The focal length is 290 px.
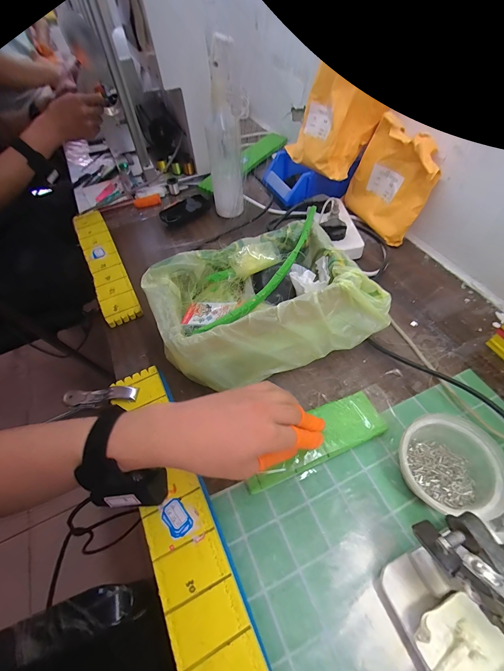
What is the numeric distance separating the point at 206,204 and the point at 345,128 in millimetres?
308

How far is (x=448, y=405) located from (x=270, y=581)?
0.296m

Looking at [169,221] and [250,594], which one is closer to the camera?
[250,594]

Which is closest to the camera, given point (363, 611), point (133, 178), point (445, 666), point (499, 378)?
point (445, 666)

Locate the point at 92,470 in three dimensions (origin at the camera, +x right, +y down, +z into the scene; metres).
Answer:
(-0.141, 0.119, 0.256)

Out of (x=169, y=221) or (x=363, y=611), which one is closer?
(x=363, y=611)

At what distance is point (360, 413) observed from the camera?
14.29 inches

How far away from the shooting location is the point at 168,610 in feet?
0.845

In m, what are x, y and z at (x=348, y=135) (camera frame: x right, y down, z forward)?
(0.177, -0.367, 0.536)

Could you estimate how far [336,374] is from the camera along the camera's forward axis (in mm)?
413

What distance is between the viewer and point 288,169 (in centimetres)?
66.9

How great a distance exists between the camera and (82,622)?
0.999 ft

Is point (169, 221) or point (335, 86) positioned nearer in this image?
point (335, 86)

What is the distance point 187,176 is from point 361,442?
679 mm

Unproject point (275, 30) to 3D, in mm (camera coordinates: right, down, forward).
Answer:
(55, -733, 701)

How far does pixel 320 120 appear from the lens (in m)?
0.545

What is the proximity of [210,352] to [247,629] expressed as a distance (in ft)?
0.847

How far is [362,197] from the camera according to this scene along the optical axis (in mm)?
590

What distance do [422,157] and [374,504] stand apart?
1.624ft

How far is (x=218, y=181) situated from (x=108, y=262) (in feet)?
0.879

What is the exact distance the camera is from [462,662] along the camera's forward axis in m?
0.230

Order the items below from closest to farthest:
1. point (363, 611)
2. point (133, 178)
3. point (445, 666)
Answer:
point (445, 666) < point (363, 611) < point (133, 178)

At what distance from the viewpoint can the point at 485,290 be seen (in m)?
0.486
